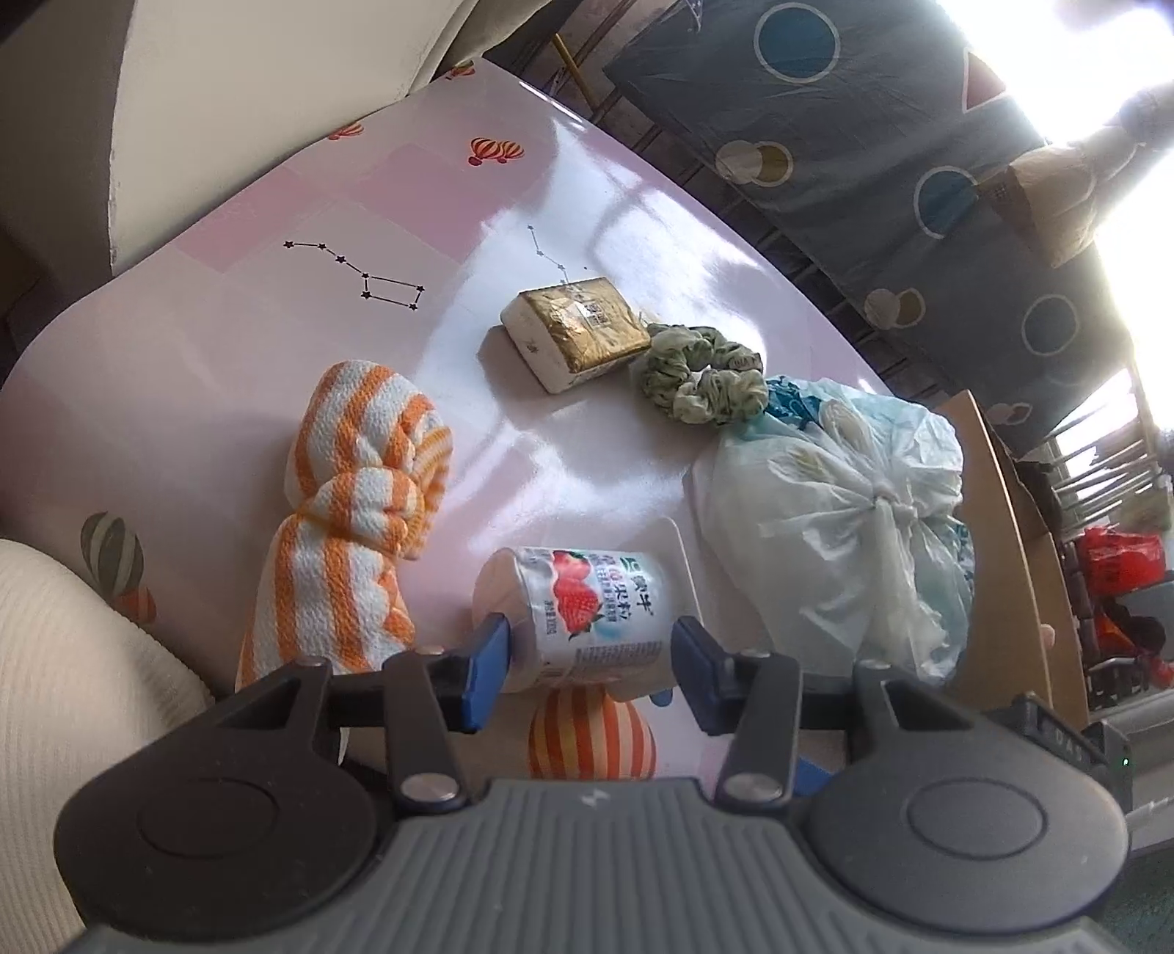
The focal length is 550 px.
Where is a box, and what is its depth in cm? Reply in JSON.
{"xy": [1021, 591], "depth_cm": 29.7}
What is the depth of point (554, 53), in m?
1.069
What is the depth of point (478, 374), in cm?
25.8
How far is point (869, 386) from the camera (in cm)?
56.6
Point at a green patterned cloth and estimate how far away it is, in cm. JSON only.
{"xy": [727, 392], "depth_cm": 30.9}
